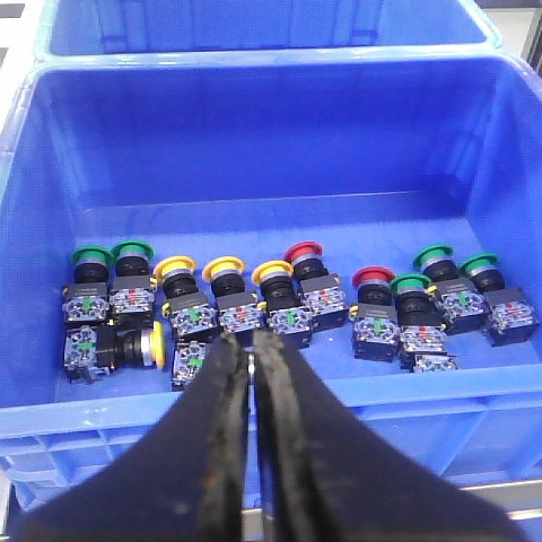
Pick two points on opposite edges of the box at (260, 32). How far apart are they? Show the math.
Actual size ≈ 42.4 cm
Edges: (40, 32), (497, 32)
Size in the image = 497 - 40 = 457 px
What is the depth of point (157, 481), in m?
0.064
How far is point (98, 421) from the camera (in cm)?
25.8
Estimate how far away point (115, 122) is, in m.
0.502
